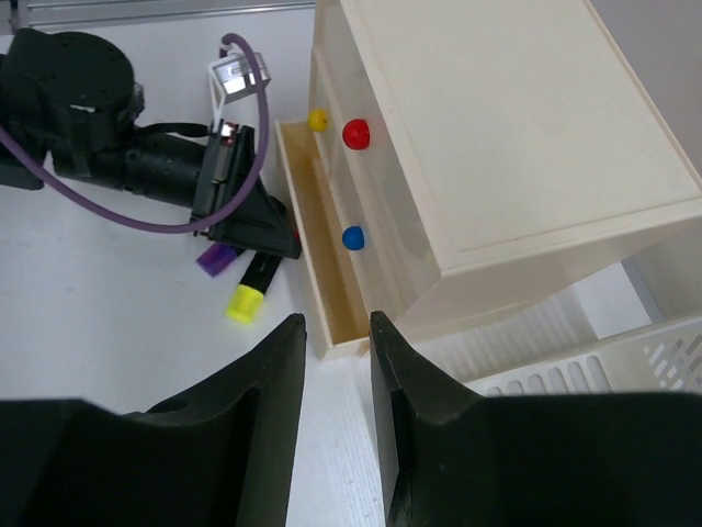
Based on the photo, which is farther from the gripper's fingertips: the blue knob at (352, 238) or the red knob at (357, 132)?
[A] the red knob
[B] the blue knob

[B]

quick one: in the image, would the yellow cap at (245, 302) go down or up to get to the red knob at (357, 132)?
[A] down
[B] up

[B]

The blue knob at (352, 238) is where the yellow cap at (245, 302) has to end up. Which way does it move, left or right?
[A] right
[B] left

[A]

If the robot picked up the yellow cap at (245, 302) and set it down at the red knob at (357, 132), would the object move farther from the camera or closer to the camera?
[A] farther
[B] closer

[B]

